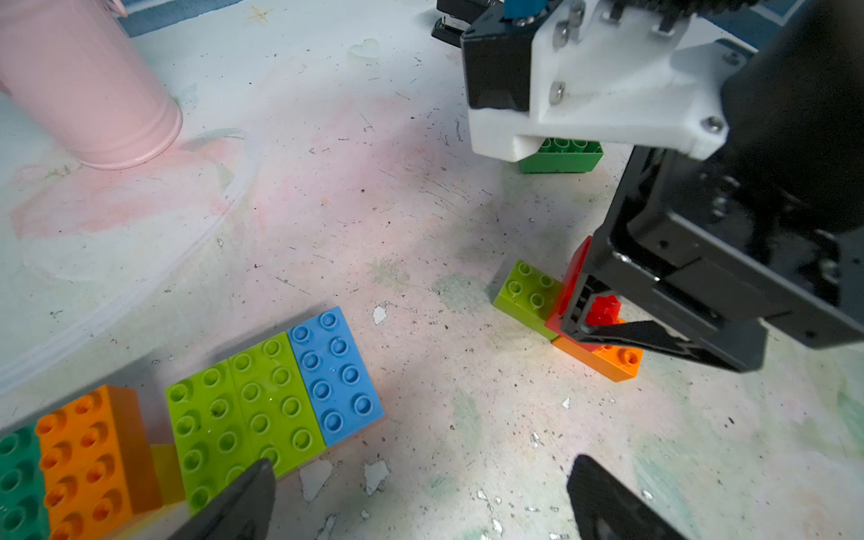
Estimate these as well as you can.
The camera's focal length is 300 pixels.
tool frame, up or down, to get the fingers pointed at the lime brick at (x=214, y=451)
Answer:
Down
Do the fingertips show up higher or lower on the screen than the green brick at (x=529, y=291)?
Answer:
Lower
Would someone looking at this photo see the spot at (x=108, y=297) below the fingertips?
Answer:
No
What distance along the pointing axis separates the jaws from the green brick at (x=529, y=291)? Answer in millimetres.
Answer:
~118 millimetres
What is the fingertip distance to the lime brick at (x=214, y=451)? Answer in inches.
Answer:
~4.5 inches
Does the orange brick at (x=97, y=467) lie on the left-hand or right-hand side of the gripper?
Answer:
Left
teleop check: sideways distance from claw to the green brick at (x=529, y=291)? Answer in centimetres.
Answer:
7.2 centimetres to the right
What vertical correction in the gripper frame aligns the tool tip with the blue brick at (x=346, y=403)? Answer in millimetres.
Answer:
32 millimetres down
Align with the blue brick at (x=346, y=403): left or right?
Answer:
Left
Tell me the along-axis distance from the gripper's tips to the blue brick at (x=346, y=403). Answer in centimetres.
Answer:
~5.2 centimetres
